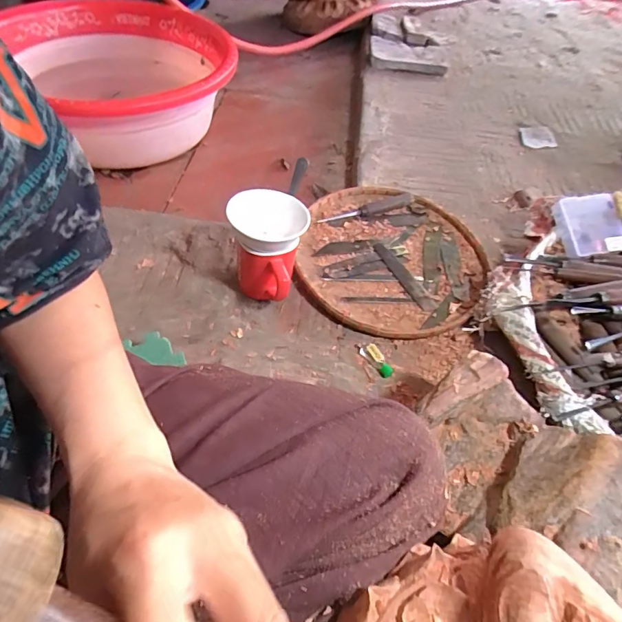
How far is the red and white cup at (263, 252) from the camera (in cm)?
55.4
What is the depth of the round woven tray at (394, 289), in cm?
64.4
